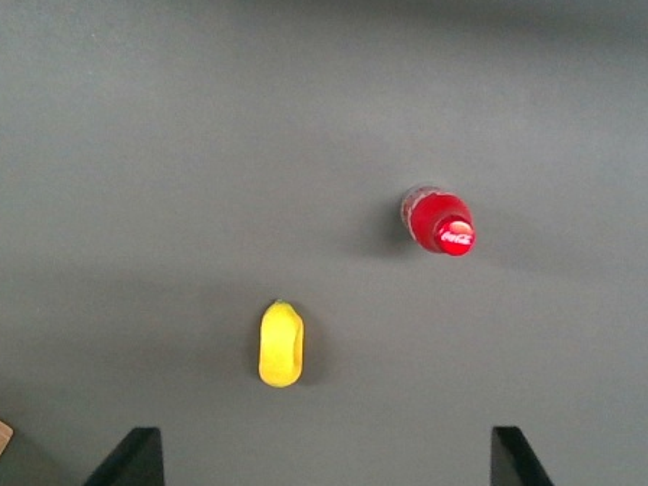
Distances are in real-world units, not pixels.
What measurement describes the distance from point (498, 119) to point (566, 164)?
0.086 m

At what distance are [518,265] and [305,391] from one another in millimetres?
269

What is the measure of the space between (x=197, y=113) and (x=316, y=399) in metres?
0.329

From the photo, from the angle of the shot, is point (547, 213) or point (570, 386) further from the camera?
point (570, 386)

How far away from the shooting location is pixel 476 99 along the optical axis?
57.1 cm

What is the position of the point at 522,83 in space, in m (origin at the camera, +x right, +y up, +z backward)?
(0.200, 0.161, -0.568)

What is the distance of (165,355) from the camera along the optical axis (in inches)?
24.71

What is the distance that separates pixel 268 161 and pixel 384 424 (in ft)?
1.045

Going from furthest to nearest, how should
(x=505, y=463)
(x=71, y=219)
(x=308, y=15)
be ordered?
(x=71, y=219) → (x=308, y=15) → (x=505, y=463)

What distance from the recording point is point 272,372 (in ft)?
1.874

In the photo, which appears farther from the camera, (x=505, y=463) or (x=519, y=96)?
(x=519, y=96)

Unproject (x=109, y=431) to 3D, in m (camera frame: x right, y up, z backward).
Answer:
(-0.241, -0.213, -0.666)

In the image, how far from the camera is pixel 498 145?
57.9 centimetres

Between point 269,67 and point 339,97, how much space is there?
0.074 meters

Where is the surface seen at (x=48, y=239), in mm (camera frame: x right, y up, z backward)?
(-278, 4, -602)

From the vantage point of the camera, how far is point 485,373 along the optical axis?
2.070 feet

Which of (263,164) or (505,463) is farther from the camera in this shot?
(263,164)

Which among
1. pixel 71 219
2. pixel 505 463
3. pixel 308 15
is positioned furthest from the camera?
pixel 71 219

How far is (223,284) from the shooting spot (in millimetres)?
610

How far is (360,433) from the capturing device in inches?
25.41

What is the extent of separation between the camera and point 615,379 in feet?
2.077

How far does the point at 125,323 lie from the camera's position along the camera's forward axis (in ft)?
2.035

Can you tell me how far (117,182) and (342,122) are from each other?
233 millimetres
